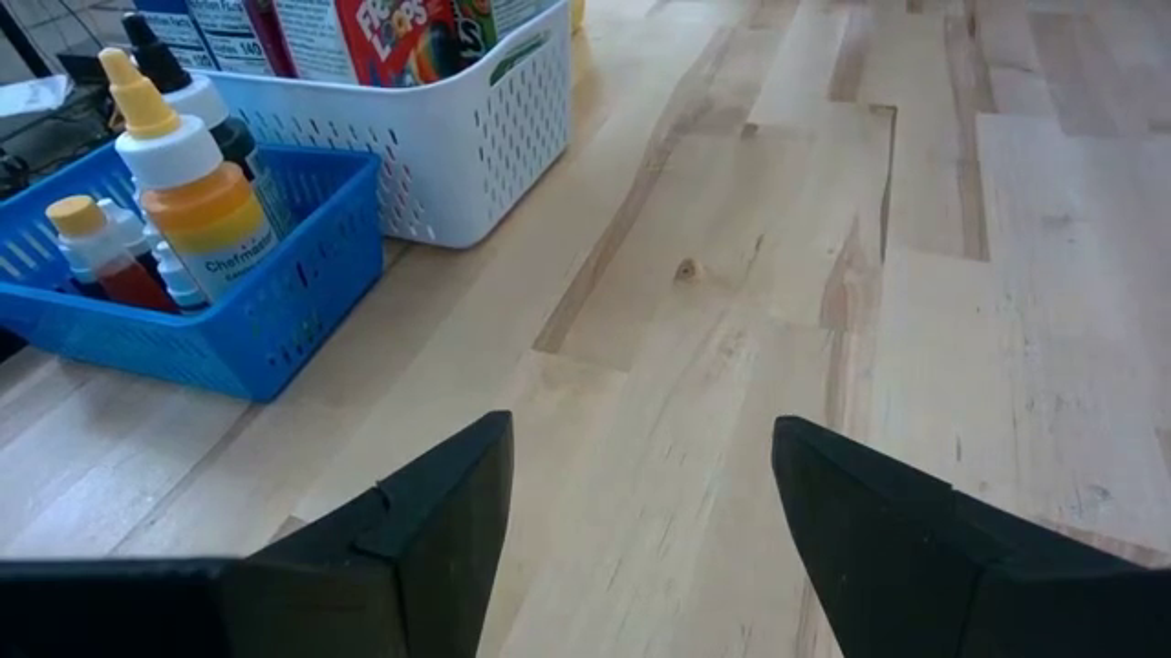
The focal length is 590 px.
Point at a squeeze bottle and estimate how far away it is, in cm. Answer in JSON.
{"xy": [202, 207], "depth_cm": 20.3}
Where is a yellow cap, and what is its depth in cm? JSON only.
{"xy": [152, 119], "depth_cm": 18.9}
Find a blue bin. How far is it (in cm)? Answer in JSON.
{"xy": [233, 350], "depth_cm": 20.6}
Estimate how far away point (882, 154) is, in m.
0.333
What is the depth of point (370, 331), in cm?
26.0
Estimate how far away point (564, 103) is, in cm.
33.8
